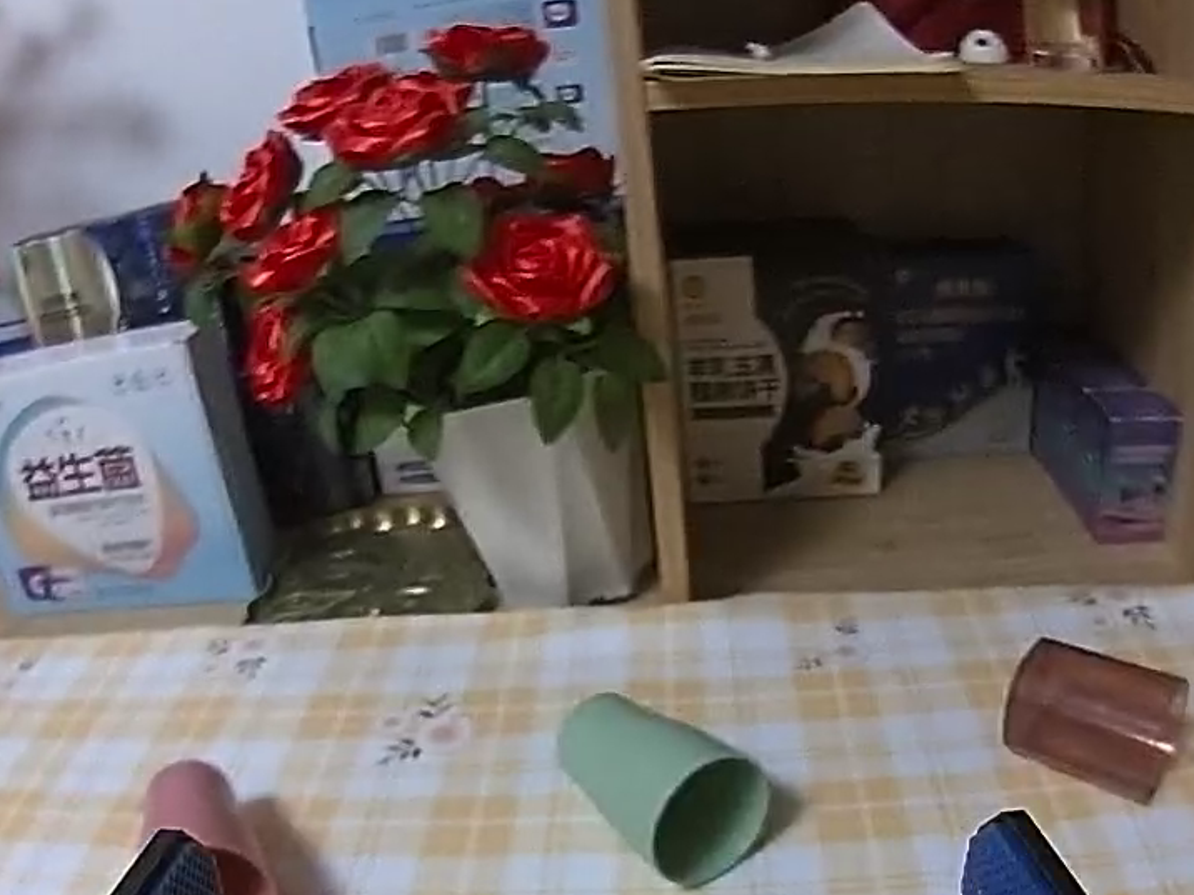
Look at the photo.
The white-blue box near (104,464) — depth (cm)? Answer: 79.6
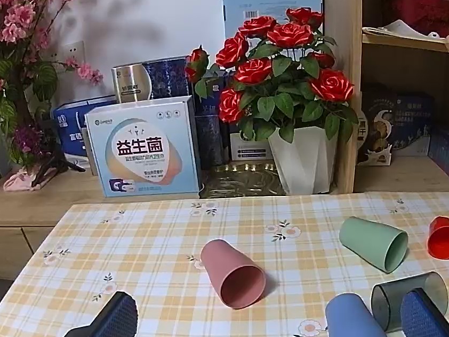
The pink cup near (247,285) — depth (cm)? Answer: 47.9
